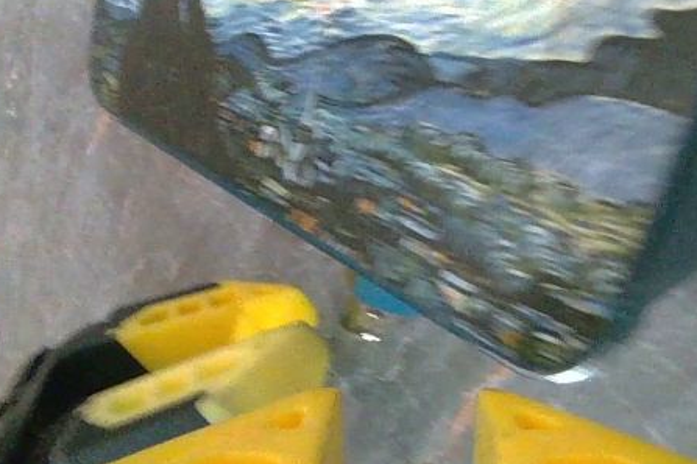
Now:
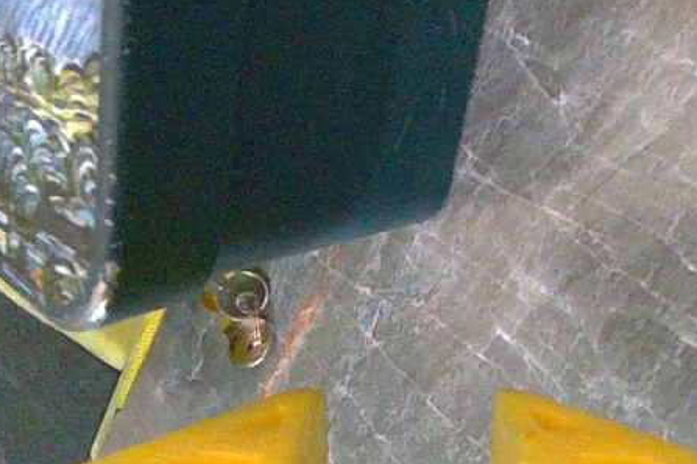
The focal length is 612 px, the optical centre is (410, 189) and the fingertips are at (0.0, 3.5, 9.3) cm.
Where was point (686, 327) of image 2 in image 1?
out of view
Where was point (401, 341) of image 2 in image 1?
[629, 376]
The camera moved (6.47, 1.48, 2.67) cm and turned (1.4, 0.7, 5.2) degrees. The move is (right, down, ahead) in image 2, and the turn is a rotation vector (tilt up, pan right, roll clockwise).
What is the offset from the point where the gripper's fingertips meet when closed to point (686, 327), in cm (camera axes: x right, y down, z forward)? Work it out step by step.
In image 1: out of view, so can't triangulate
Estimated depth ~ 10.2 cm
Right of the camera = (x - centre x) * depth / focal length = (686 - 410) * 10.2 / 612 = 4.6 cm
Down from the camera = (y - centre y) * depth / focal length = (327 - 189) * 10.2 / 612 = 2.3 cm
From the fingertips = (right, down, depth) - fingertips = (4.6, 2.3, 10.2) - (0.0, 3.5, 9.3) = (4.6, -1.2, 0.9) cm
If I closed now, would that point be between the fingertips? maybe
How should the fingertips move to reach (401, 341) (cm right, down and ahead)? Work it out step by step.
In image 1: (629, 376)
Lens distortion: small
With the camera's turn undone = (629, 376) rotated by (-1.4, -0.7, -5.2) degrees = (639, 371)
Parallax in x = 639 - 401 = 238 px
Pixels from centre = 639 - 410 = 229 px
Depth = (focal length * move right - pixels from centre * move ahead) / parallax = (612 * 6.47 - 229 * 2.67) / 238 = (3959.64 - 611.43) / 238 = 3348.21 / 238 = 14.1 cm
Right of the camera = (x - centre x) * depth / focal length = (401 - 410) * 14.1 / 612 = -0.2 cm
Down from the camera = (y - centre y) * depth / focal length = (341 - 189) * 14.1 / 612 = 3.5 cm
From the fingertips = (right, down, depth) - fingertips = (-0.2, 3.5, 14.1) - (0.0, 3.5, 9.3) = (-0.2, 0.0, 4.8) cm
If I closed now, would that point be between the fingertips? no
